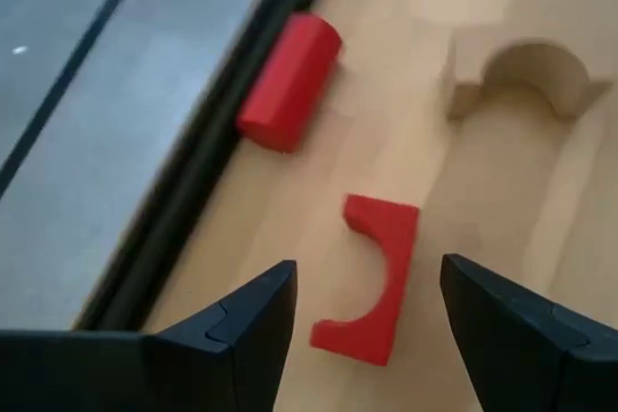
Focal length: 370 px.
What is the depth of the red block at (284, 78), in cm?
17.3
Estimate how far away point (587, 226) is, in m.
0.157
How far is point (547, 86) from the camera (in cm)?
16.9
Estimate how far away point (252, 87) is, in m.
0.183
